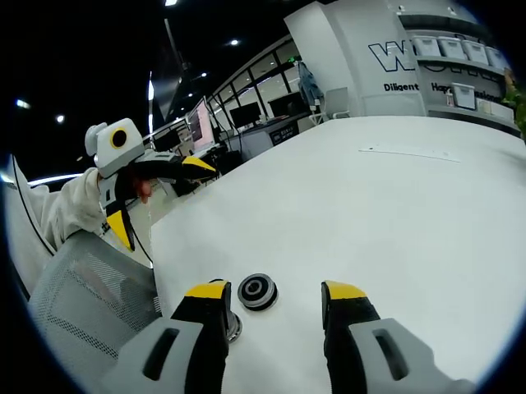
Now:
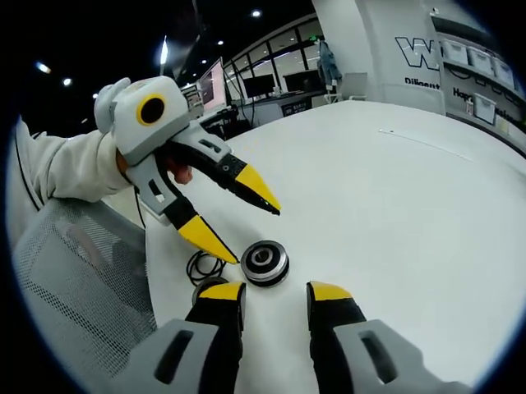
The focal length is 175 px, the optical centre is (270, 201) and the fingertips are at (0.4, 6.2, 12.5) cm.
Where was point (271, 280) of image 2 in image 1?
[262, 305]
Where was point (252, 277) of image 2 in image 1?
[246, 304]
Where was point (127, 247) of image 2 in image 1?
[135, 284]
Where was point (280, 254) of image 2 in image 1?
[268, 284]
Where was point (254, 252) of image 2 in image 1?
[247, 284]
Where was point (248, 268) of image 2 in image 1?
[243, 297]
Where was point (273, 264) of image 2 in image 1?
[262, 292]
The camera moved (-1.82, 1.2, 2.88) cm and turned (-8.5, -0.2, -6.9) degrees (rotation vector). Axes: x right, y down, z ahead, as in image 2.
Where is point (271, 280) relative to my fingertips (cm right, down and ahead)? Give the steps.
Match in image 1: (262, 305)
Lens distortion: too large to triangulate
Depth by eye ~ 13.2 cm
Right of the camera ~ 0.1 cm
Down from the camera ~ 6.4 cm
Offset = (right, down, depth) - fingertips = (0.1, 6.4, 13.2) - (0.4, 6.2, 12.5) = (-0.3, 0.2, 0.7) cm
Would the fingertips close on that exact spot? maybe
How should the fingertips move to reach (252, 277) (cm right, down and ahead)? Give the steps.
Match in image 1: (246, 304)
Lens distortion: too large to triangulate
Depth by eye ~ 13.3 cm
Right of the camera ~ -1.5 cm
Down from the camera ~ 6.2 cm
Offset = (right, down, depth) - fingertips = (-1.5, 6.2, 13.3) - (0.4, 6.2, 12.5) = (-1.9, 0.0, 0.8) cm
Would the fingertips close on that exact spot? maybe
